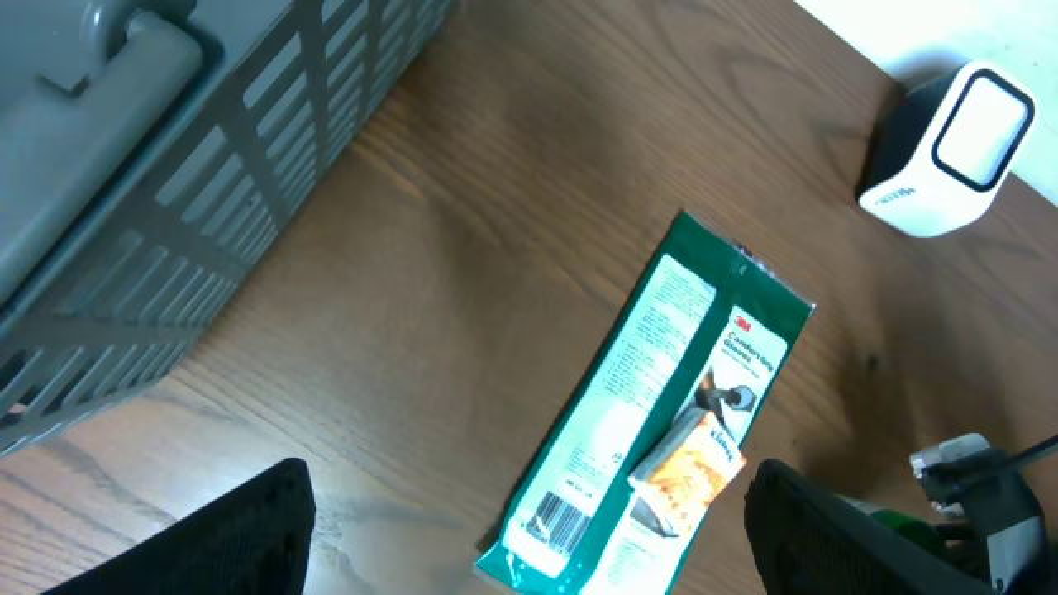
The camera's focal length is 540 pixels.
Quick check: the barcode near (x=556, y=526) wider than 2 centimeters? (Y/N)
Y

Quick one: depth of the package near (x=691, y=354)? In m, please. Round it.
around 0.40 meters

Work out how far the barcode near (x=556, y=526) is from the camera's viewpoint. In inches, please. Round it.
around 14 inches

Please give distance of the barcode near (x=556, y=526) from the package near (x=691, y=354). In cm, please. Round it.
around 16 centimeters

